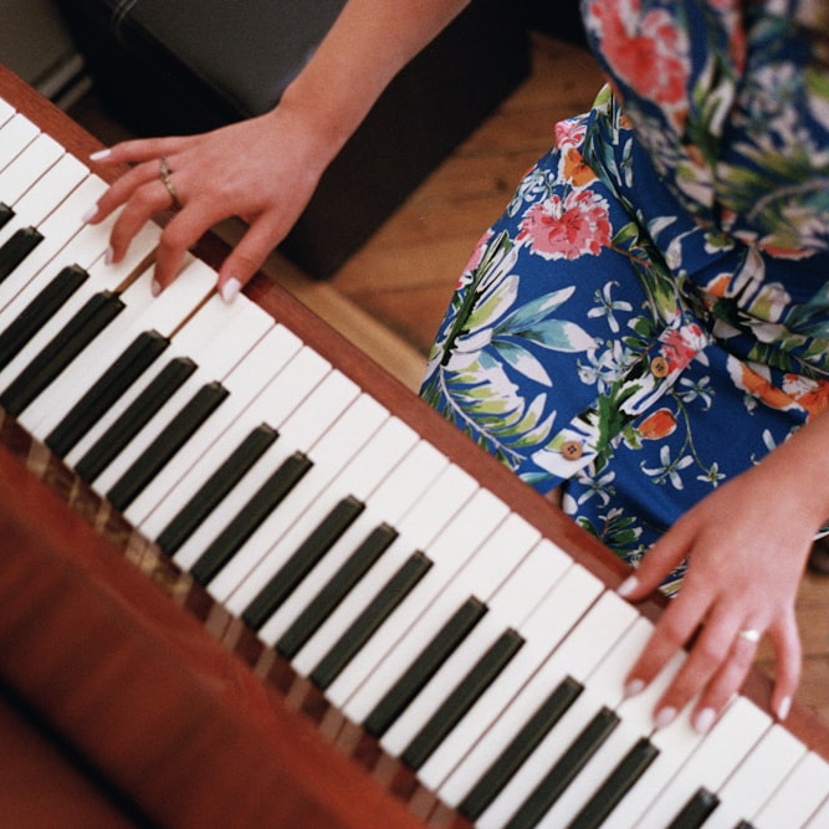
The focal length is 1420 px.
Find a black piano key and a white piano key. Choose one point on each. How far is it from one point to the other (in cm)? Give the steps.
Black piano key: at (424, 666), depth ≈ 78.0 cm
White piano key: at (520, 669), depth ≈ 77.9 cm
Gap across the image ≈ 5.3 cm
Depth gap = 78.0 - 77.9 = 0.1 cm
Distance = √(gap across the image² + depth gap²) = √(5.3² + 0.1²) = 5.3 cm
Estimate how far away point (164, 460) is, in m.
0.822
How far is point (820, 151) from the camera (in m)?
0.761
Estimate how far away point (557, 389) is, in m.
0.982
